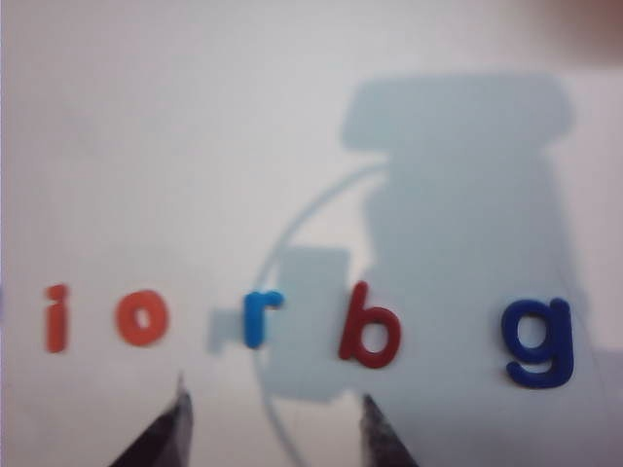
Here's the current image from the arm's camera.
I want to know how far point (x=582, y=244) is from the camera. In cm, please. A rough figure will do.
Approx. 16 cm.
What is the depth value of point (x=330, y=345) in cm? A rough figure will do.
Approx. 18 cm.
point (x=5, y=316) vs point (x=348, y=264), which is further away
Point (x=5, y=316).
